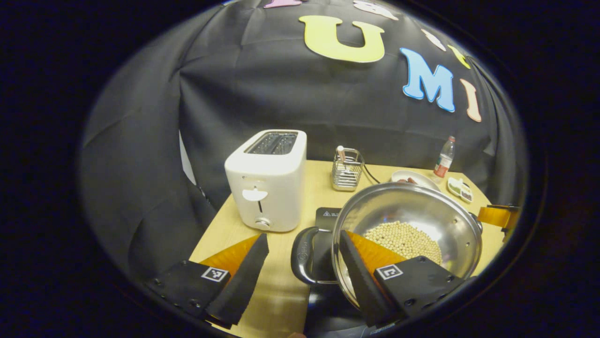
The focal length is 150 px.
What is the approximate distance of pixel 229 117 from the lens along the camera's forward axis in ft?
1.650

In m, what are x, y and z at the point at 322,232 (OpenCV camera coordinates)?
(0.039, 0.117, 0.235)

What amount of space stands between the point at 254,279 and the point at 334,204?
0.330 m

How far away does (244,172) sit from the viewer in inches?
8.17

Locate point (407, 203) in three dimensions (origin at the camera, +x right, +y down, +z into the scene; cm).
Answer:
(20.3, 7.0, 22.5)

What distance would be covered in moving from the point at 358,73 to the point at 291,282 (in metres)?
0.698

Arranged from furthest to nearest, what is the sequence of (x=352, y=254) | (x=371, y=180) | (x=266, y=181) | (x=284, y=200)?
1. (x=371, y=180)
2. (x=284, y=200)
3. (x=266, y=181)
4. (x=352, y=254)

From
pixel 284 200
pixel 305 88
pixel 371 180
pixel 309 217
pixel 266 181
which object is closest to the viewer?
pixel 266 181

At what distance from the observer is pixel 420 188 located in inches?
8.51

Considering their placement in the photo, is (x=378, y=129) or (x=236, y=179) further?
(x=378, y=129)

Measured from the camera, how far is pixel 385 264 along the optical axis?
72 millimetres

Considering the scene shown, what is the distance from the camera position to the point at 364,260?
8.3 cm

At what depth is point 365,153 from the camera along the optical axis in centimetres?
58.1

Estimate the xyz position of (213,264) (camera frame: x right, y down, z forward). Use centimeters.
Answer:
(-6.2, 7.6, 7.4)

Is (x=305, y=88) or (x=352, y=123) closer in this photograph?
(x=305, y=88)

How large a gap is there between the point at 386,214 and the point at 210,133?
66.9 centimetres

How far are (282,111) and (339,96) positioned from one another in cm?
21.6

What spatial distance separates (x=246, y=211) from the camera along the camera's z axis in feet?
0.833

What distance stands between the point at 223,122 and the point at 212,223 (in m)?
0.438

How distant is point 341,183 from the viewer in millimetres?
439

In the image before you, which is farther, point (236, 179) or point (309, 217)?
point (309, 217)

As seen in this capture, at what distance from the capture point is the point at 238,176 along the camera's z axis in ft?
0.696

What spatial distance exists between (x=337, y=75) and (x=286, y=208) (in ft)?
1.692
